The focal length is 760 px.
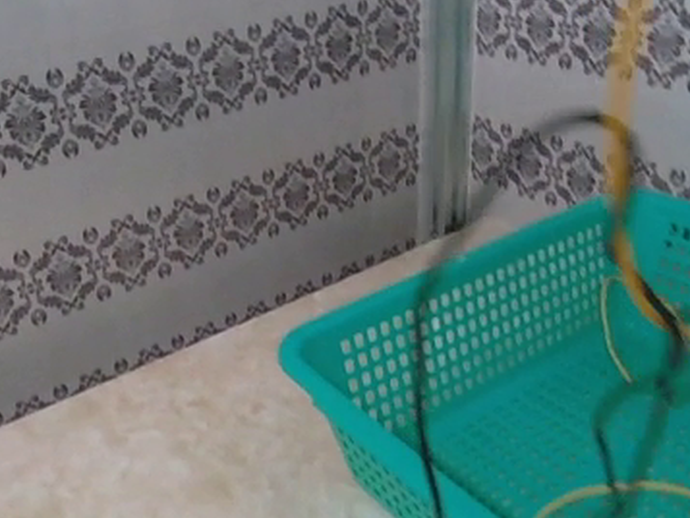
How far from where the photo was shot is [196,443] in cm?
53.1

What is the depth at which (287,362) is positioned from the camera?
437 mm

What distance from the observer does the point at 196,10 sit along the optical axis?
24.10 inches

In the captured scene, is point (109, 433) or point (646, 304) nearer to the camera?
point (109, 433)

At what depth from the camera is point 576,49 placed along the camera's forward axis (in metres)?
0.69

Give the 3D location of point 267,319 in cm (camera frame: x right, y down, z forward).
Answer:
(-6.9, 5.4, 67.2)

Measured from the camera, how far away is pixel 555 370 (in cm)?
58.4

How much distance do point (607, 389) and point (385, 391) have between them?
17.3cm

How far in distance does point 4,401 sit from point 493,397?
402mm

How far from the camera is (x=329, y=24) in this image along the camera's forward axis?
0.70 metres

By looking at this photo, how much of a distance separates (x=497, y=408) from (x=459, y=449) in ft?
0.17

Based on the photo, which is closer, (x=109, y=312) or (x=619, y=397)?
(x=619, y=397)

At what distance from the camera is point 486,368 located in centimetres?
55.7

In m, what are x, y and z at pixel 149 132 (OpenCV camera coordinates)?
(-0.162, -0.105, 0.623)

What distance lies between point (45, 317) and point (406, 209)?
40.8cm

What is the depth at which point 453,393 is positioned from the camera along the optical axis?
0.54m

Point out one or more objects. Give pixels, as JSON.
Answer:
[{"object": "black cable", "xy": [422, 404]}]

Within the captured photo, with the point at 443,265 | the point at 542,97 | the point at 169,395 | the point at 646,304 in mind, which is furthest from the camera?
the point at 542,97
